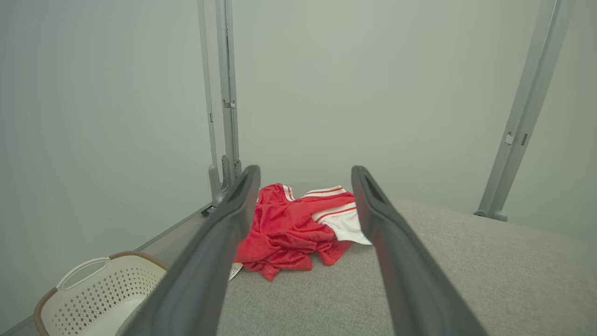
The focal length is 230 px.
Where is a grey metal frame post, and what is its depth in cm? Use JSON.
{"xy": [550, 27], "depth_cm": 54.4}
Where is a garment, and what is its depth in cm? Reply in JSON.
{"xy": [287, 236], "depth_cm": 31.9}
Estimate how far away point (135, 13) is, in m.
0.566
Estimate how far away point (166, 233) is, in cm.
80.3
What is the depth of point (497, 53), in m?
0.600
